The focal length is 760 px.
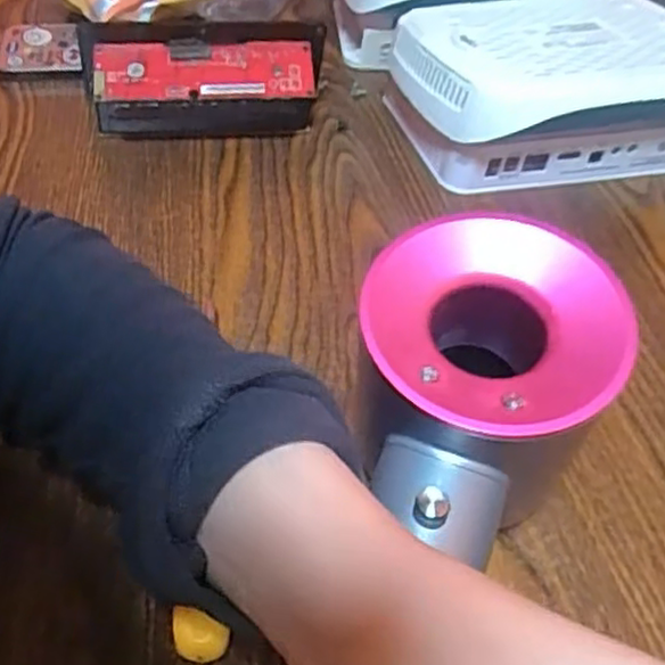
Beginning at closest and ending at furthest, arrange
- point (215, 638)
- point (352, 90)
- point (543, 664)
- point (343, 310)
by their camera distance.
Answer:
point (543, 664) < point (215, 638) < point (343, 310) < point (352, 90)

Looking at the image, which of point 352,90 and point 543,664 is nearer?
point 543,664

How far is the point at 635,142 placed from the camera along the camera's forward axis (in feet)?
1.504

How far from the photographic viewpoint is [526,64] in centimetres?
42.2

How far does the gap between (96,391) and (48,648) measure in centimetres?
9.6

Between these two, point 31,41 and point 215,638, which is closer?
point 215,638

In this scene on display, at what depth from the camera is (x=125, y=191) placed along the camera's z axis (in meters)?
0.438

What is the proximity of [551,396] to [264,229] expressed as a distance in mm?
234

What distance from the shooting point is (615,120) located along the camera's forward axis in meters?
0.433

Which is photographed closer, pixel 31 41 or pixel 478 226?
pixel 478 226

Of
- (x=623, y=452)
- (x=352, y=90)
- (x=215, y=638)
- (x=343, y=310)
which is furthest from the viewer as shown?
(x=352, y=90)

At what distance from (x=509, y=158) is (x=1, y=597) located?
34.2 centimetres

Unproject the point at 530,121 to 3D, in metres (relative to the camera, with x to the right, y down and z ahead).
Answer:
(0.099, -0.111, 0.411)

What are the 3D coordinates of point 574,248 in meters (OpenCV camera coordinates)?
(0.072, -0.027, 0.248)

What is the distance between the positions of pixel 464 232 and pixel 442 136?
19.9cm

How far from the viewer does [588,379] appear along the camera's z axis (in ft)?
0.743

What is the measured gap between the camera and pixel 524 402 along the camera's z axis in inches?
8.85

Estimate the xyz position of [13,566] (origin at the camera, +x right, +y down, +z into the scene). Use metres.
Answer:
(-0.118, 0.086, 0.271)

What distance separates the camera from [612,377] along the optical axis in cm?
22.5

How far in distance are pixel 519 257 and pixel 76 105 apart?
37.6 cm

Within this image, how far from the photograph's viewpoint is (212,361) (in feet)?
0.677

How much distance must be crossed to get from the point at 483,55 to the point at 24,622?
35.9 cm

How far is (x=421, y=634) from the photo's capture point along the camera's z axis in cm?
15.0
